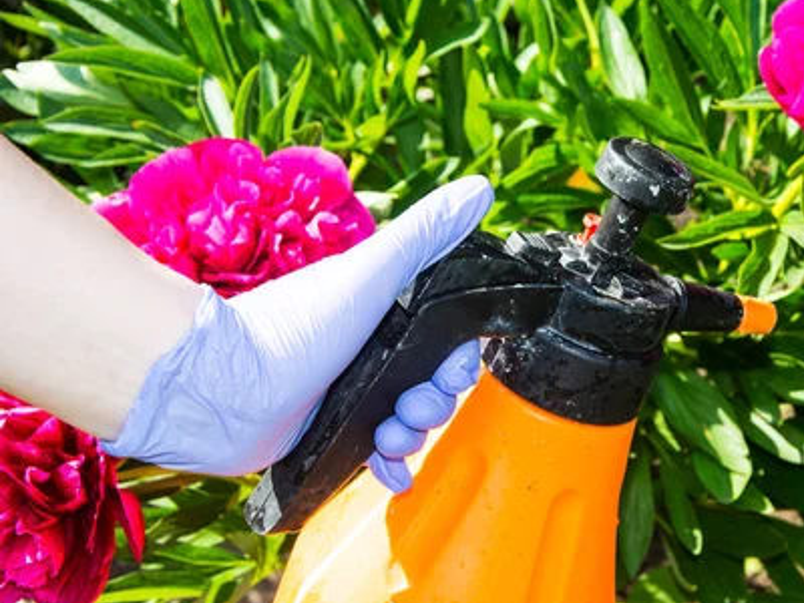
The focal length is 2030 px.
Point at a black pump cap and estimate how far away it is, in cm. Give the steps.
Position in the image: (638, 191)
Endpoints: (606, 252), (660, 149)
Span in the image = √((660 - 606)² + (252 - 149)²) = 116 px
True span ≈ 4.3 cm
Depth = focal length · true span / span in the image = 2030 · 4.3 / 116 = 75.2 cm
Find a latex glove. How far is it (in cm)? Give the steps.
Position in the image: (300, 354)
Endpoints: (115, 455), (489, 206)
Span in the image = √((489 - 115)² + (455 - 206)²) = 449 px
True span ≈ 17.4 cm
Depth = focal length · true span / span in the image = 2030 · 17.4 / 449 = 78.7 cm
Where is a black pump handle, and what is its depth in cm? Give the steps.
Position in the image: (396, 370)
Endpoints: (248, 523), (513, 258)
Span in the image = √((513 - 248)² + (523 - 258)²) = 375 px
True span ≈ 14.5 cm
Depth = focal length · true span / span in the image = 2030 · 14.5 / 375 = 78.5 cm
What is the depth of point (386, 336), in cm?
79.1
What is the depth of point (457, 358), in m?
0.789
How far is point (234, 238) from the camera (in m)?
0.871
